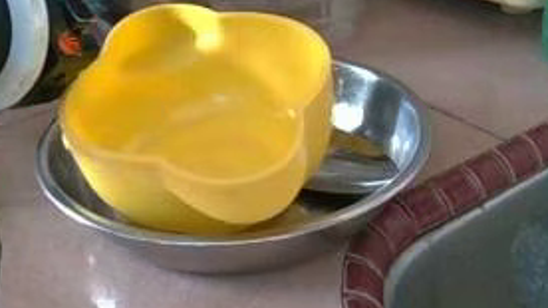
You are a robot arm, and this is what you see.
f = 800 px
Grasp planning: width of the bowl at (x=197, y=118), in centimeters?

~10.5 centimeters

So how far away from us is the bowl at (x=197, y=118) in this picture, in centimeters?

~35.4 centimeters

